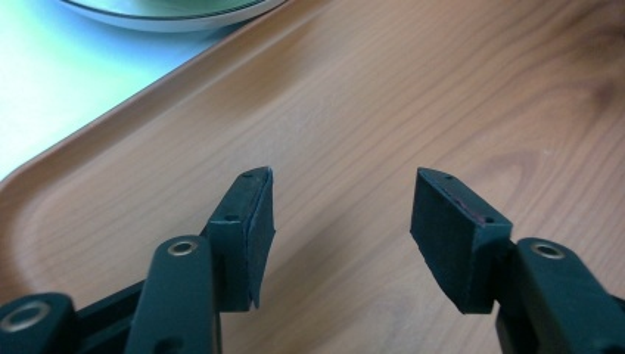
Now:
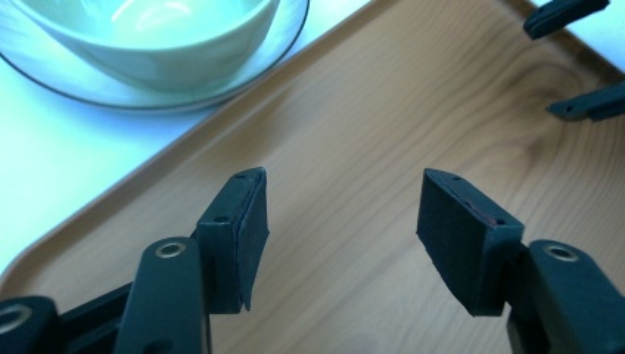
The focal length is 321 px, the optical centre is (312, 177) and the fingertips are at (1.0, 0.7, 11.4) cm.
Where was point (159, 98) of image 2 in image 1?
[167, 5]
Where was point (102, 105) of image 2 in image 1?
[100, 11]
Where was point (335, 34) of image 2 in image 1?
out of view
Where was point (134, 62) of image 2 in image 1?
out of view
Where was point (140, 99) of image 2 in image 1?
[145, 6]
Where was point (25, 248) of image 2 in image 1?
[17, 169]
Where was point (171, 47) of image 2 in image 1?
out of view
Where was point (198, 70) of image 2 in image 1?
out of view
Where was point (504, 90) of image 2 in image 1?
[568, 27]
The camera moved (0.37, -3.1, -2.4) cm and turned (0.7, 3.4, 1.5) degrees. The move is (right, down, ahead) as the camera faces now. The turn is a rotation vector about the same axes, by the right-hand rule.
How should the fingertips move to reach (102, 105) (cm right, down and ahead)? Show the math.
In image 1: (100, 11)
Lens distortion: small
Corrected for the turn = (100, 11) rotated by (-0.7, -3.4, -1.5) degrees = (68, 15)
Disparity in y = 15 − 105 = -90 px
Pixels from centre = 15 − 177 = -162 px
Depth = (focal length × move down − pixels from centre × move ahead) ÷ disparity = (321 × (-3.1) − (-162) × (-2.4)) ÷ (-90) = (-995.1 − 388.8) ÷ (-90) = -1383.9 ÷ (-90) = 15.4 cm
Right of the camera = (x − centre x) × depth ÷ focal length = (102 − 312) × 15.4 ÷ 321 = -10.1 cm
Down from the camera = (y − centre y) × depth ÷ focal length = (105 − 177) × 15.4 ÷ 321 = -3.5 cm
Offset = (right, down, depth) − fingertips = (-10.1, -3.5, 15.4) − (1.0, 0.7, 11.4) = (-11.1, -4.2, 4.0) cm
Is that point where the fingertips would close? no
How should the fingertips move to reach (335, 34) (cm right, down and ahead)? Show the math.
In image 1: out of view, so can't triangulate
Depth ≈ 21.4 cm
Right of the camera = (x − centre x) × depth ÷ focal length = (335 − 312) × 21.4 ÷ 321 = 1.5 cm
Down from the camera = (y − centre y) × depth ÷ focal length = (34 − 177) × 21.4 ÷ 321 = -9.5 cm
Offset = (right, down, depth) − fingertips = (1.5, -9.5, 21.4) − (1.0, 0.7, 11.4) = (0.5, -10.2, 10.0) cm
Is that point where the fingertips would close? no
